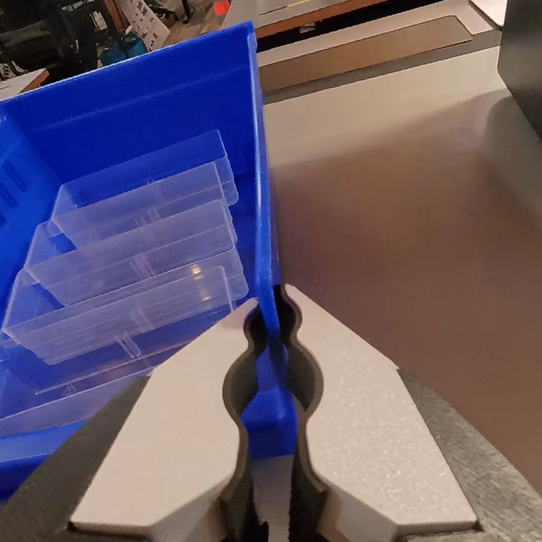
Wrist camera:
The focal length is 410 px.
The point at [390, 117] is at a depth of 39.4 centimetres.
The point at [9, 425] is at a depth of 18.0 centimetres.
The point at [48, 286] is at a depth of 27.8 centimetres.
The point at [42, 247] is at a depth of 30.7 centimetres.
The point at [281, 11] is at a depth of 167.3 centimetres.
The point at [337, 116] is at a depth of 42.4 centimetres.
Relative to the camera, the point at [251, 178] sits at a depth of 36.0 centimetres.
